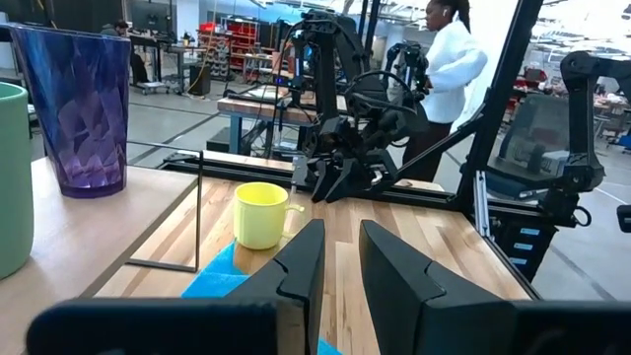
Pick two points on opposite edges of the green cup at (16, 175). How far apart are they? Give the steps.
Actual size ≈ 12.5 cm
Opposite edges: (16, 86), (16, 270)
Size in pixels = 270 - 86 = 184 px
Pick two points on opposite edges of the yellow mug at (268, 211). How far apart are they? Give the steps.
Actual size ≈ 10.9 cm
Opposite edges: (268, 183), (268, 248)
Size in pixels = 248 - 183 = 65 px
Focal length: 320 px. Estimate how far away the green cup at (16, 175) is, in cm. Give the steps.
Depth = focal length * actual size / size in pixels = 320 * 12.5 / 184 = 21.7 cm
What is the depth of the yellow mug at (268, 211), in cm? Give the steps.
Depth = focal length * actual size / size in pixels = 320 * 10.9 / 65 = 53.7 cm
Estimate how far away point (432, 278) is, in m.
0.07
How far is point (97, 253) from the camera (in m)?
0.25
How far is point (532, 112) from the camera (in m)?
2.77
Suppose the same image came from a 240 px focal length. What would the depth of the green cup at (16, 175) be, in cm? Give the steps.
Depth = focal length * actual size / size in pixels = 240 * 12.5 / 184 = 16.3 cm
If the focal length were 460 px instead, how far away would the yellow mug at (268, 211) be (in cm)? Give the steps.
Depth = focal length * actual size / size in pixels = 460 * 10.9 / 65 = 77.1 cm
